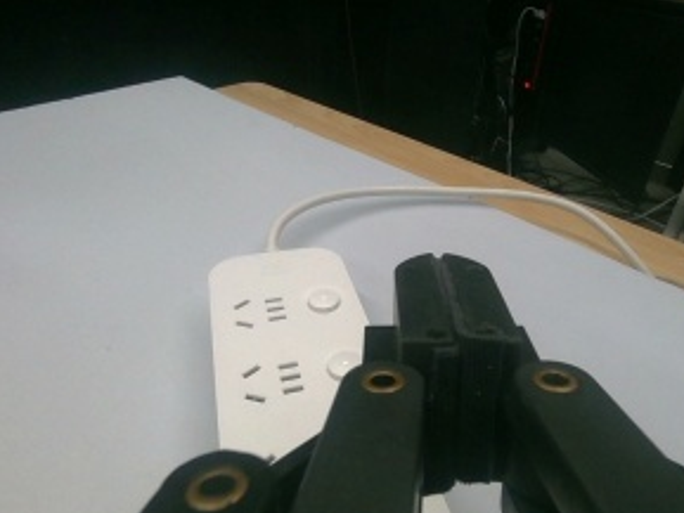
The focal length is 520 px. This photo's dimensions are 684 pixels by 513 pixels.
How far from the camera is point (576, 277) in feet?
1.038

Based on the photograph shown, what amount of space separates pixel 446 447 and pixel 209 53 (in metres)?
1.183

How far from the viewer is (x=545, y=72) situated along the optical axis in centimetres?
196.9

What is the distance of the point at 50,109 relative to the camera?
20.55 inches

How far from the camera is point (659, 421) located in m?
0.225

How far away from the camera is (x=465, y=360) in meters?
0.074

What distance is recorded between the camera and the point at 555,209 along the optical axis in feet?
1.272

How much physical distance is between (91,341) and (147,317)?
29 millimetres

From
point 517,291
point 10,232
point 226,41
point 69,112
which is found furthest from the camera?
point 226,41

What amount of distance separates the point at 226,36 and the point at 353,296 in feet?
3.468

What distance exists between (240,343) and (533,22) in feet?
6.476

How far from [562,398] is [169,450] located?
0.188 meters

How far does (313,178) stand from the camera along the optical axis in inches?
16.41

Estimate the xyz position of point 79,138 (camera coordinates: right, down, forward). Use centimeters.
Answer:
(-22.7, -10.3, 46.7)

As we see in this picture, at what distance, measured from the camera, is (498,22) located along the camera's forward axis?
1.682 meters

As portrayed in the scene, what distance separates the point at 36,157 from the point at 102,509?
1.103 ft

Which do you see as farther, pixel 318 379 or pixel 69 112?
pixel 69 112

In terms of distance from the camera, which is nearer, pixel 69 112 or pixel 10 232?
pixel 10 232

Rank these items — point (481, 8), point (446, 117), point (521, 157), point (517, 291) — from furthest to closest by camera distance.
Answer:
1. point (521, 157)
2. point (446, 117)
3. point (481, 8)
4. point (517, 291)

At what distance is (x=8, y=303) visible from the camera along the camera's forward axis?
11.16 inches

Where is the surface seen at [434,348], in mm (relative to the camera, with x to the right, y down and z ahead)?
(14, 14, 75)

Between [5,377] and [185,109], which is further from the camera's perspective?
[185,109]

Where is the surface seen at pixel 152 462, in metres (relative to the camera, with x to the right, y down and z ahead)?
(-0.074, 0.082, 0.208)
